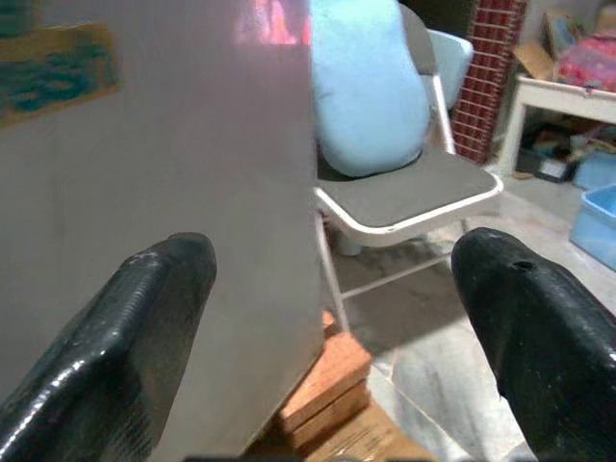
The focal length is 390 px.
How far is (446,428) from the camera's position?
0.81 meters

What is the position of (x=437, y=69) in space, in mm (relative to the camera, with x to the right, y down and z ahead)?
(319, -411, 985)

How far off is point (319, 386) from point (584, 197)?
3.383ft

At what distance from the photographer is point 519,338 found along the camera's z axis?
0.07 meters

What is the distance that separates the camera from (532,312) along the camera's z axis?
0.227ft

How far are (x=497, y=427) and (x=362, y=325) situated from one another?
36.6cm

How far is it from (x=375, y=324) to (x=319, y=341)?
30.0cm

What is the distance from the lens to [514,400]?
7.6 cm

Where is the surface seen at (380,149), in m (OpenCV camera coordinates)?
(0.156, -0.187, 0.888)

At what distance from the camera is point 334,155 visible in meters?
0.88

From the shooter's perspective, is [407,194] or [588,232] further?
[588,232]

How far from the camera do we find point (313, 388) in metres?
0.71

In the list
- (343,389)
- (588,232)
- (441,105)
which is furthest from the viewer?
(588,232)

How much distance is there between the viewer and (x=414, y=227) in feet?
2.53

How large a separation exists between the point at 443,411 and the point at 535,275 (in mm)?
883

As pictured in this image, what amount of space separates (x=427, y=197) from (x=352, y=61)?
0.34 meters

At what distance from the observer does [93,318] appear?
6.2 cm

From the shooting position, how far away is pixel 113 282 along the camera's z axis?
71mm

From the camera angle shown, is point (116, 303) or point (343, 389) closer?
point (116, 303)

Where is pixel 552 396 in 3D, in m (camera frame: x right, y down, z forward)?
(0.040, 0.027, 0.065)

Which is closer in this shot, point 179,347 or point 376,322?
point 179,347

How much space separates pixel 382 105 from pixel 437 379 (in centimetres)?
63.6

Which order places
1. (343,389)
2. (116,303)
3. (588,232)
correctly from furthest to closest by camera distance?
(588,232)
(343,389)
(116,303)
